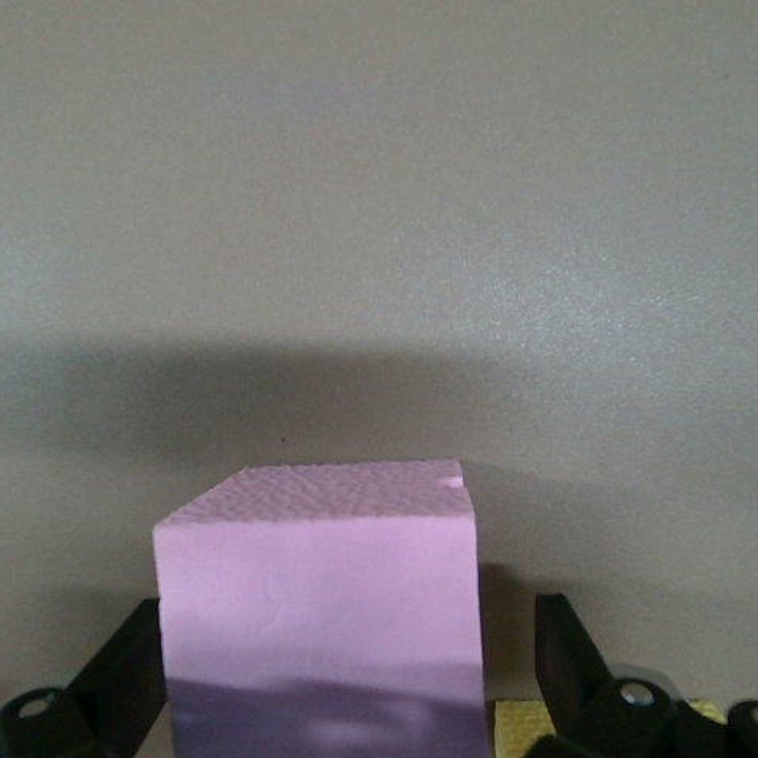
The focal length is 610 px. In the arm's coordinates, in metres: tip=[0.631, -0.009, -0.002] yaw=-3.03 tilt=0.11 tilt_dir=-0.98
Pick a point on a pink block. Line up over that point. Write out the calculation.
Pink block: pixel (318, 600)
Going straight down, the gripper lands at: (356, 604)
Gap right in the image ≈ 0.000 m
Gap up in the image ≈ 0.023 m
Image right, in the arm's axes = (cos(yaw), sin(yaw)) = (cos(-3.03), sin(-3.03)) = (-0.994, -0.111)
Image up, in the arm's axes = (-sin(yaw), cos(yaw)) = (0.111, -0.994)
Move = gap right × image right + gap up × image up = 0.000 × (-0.994, -0.111) + 0.023 × (0.111, -0.994) = (0.003, -0.023) m
Target = tip + move = (0.631, -0.009) + (0.003, -0.023) = (0.634, -0.032) m
Length of the move = √(0.003² + (-0.023)²) = 0.023 m
Lined up already (within 0.02 m)? 0.023 ≥ 0.02, so no
